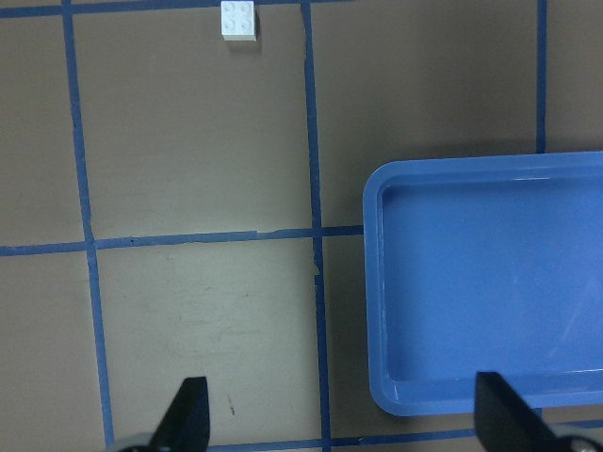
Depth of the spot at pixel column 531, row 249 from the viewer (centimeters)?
About 47.1 centimeters.
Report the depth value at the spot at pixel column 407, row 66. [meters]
It's roughly 0.451 meters from the lens.
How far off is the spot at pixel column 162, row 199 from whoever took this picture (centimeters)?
I'd say 45.9 centimeters.
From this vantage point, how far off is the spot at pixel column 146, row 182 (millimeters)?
Roughly 457 millimeters.
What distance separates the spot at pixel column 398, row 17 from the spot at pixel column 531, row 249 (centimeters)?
28.2 centimeters
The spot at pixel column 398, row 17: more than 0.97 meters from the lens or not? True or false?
False
